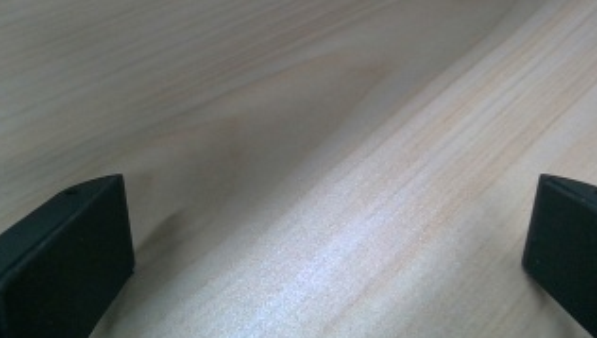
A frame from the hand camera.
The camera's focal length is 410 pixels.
Q: I need to know which is nearer the camera, the spot at (291, 314) or the spot at (106, 208).
A: the spot at (291, 314)
B: the spot at (106, 208)
A: B: the spot at (106, 208)
Q: How much distance separates the camera from the spot at (373, 269)?
A: 122 millimeters
B: 58 millimeters
A: A: 122 millimeters
Q: distance from camera to the spot at (299, 295)?
A: 117 millimeters
B: 59 millimeters
A: A: 117 millimeters
Q: What's the 3D distance the spot at (161, 199) to the spot at (106, 208)?
A: 30 millimeters
B: 50 millimeters
A: B: 50 millimeters
